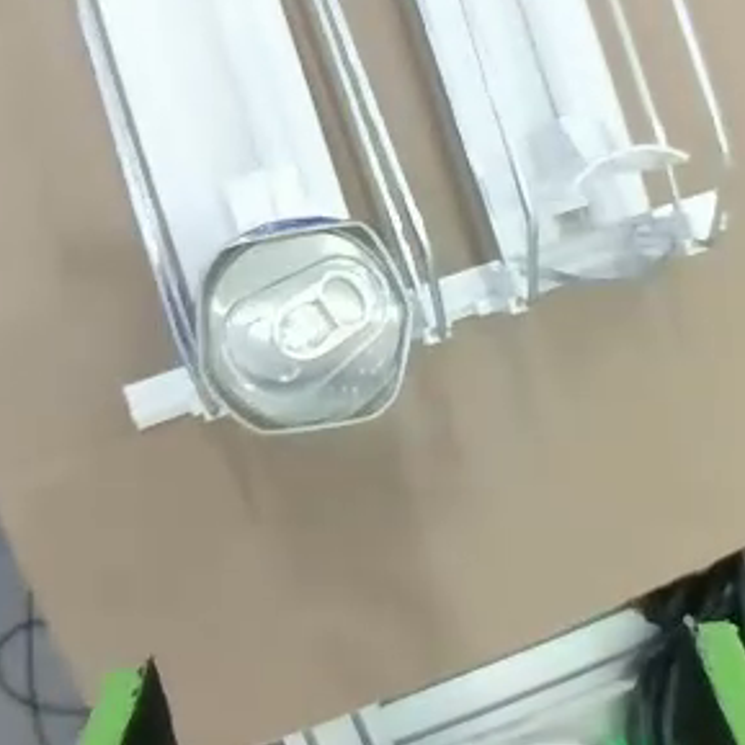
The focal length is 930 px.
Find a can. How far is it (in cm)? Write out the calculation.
Location: (308, 310)
Edges: (199, 326), (411, 326)
Apparent span = 411 - 199 = 212 px
Physical span ≈ 4.9 cm
Distance from the camera = focal length · physical span / apparent span = 930 · 4.9 / 212 = 21.5 cm
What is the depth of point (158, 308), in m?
0.344
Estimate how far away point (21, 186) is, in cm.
32.9
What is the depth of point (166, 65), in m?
0.323
